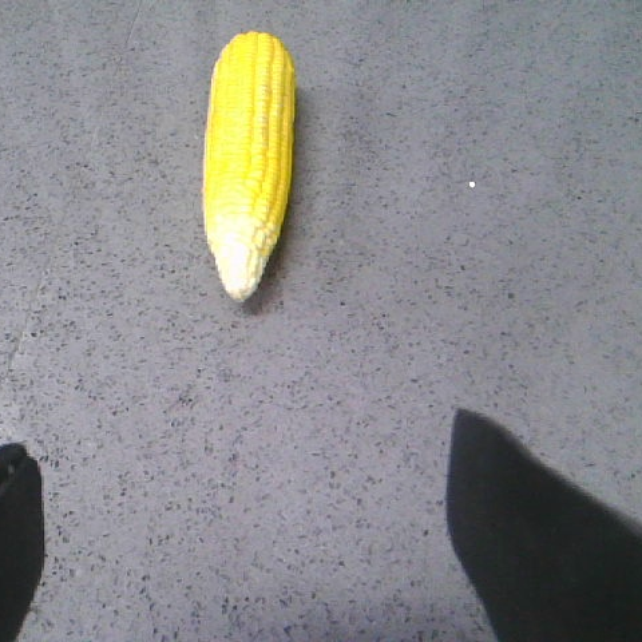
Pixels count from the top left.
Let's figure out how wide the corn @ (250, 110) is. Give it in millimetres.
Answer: 45 millimetres
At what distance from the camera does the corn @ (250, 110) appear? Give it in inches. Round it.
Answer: 14 inches
